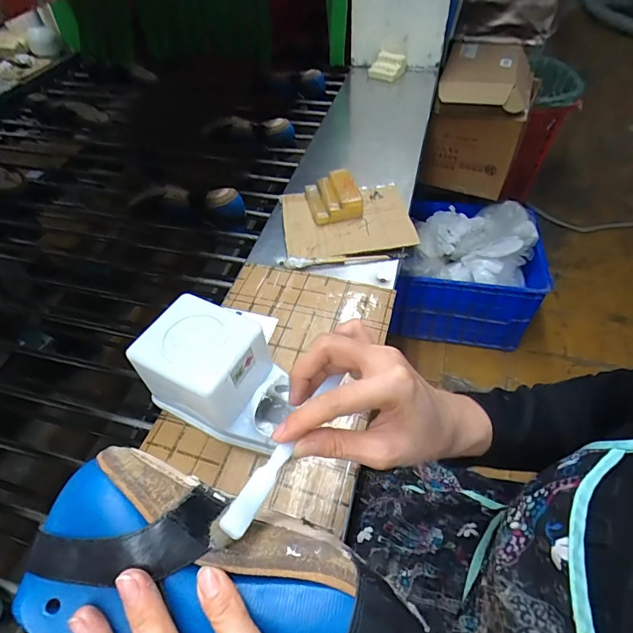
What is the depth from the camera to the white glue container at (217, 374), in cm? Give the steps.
Opposite edges: (126, 352), (274, 426)
Real size across the line of sight ≈ 17.9 cm
Size in the image = √((274 − 126)² + (426 − 352)²) = 165 px
Focal length ≈ 410 px
Depth = focal length × real size ÷ size in the image = 410 × 17.9 ÷ 165 = 44.5 cm
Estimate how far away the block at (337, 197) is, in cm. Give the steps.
Opposite edges: (309, 208), (359, 190)
Real size across the line of sight ≈ 9.2 cm
Size in the image = √((359 − 309)² + (208 − 190)²) = 53 px
Depth = focal length × real size ÷ size in the image = 410 × 9.2 ÷ 53 = 71.2 cm
